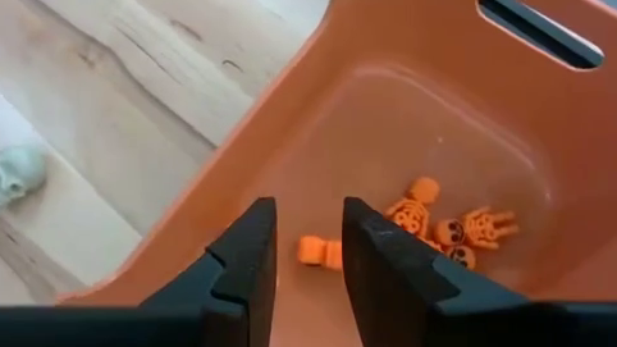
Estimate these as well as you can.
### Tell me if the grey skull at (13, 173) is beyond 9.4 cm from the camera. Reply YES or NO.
YES

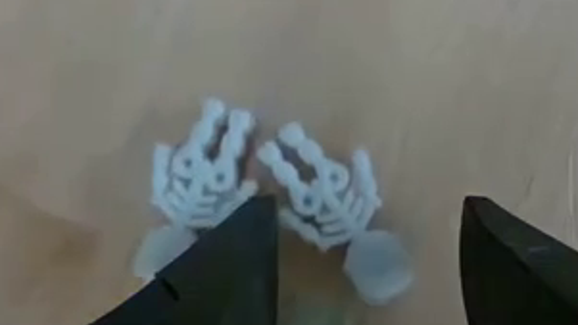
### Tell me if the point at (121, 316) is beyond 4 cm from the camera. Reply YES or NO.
YES

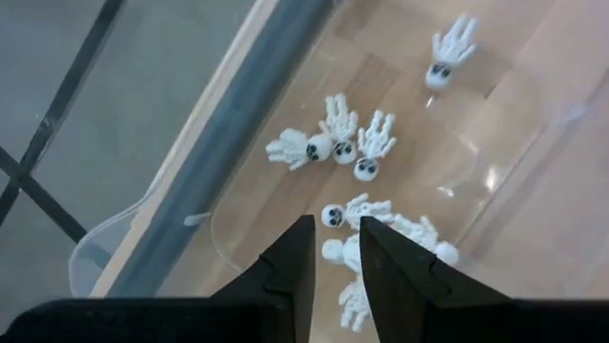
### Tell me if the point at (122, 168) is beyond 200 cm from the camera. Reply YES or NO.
NO

